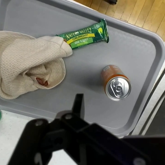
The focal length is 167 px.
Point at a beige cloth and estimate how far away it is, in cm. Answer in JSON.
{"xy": [18, 60], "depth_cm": 33.6}
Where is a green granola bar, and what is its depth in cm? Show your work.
Pixel: (87, 35)
Opposite edges: (68, 43), (107, 30)
Size in pixels = √((107 − 68)² + (43 − 30)²) = 41 px
Real size ≈ 9.9 cm
Distance = focal length × real size / size in pixels = 167 × 9.9 / 41 = 40.3 cm
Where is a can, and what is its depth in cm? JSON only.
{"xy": [118, 87], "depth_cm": 34.2}
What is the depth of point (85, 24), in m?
0.400
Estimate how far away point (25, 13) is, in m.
0.386
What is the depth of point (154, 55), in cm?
43.2
